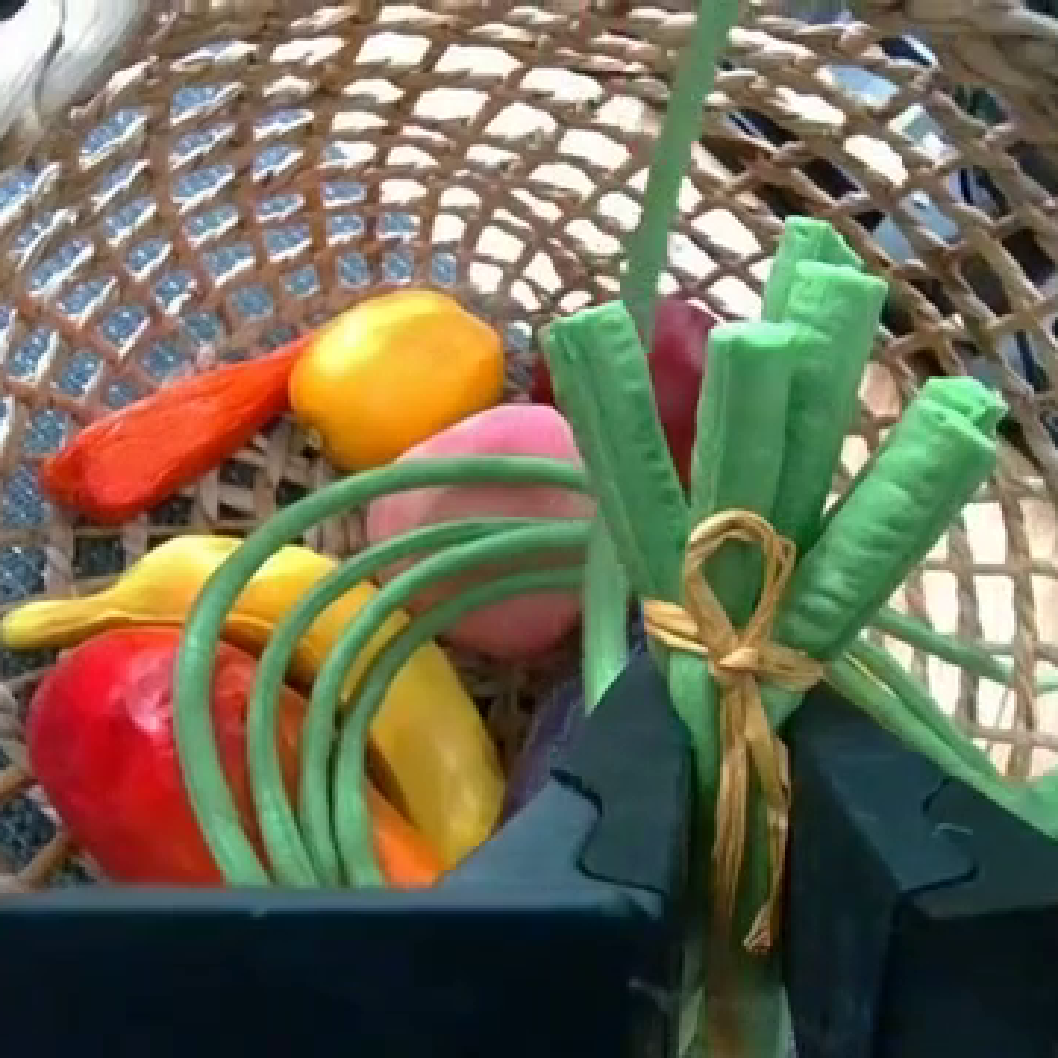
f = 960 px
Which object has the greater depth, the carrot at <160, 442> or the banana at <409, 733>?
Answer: It's the carrot.
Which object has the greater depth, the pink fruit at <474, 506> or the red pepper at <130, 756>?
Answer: It's the pink fruit.
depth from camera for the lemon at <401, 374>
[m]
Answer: About 0.292 m from the camera.
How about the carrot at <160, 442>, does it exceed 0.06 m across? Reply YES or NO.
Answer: NO.
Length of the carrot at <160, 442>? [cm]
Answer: around 7.5 cm
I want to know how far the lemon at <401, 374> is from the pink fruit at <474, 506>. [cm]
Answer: I get 6.8 cm.
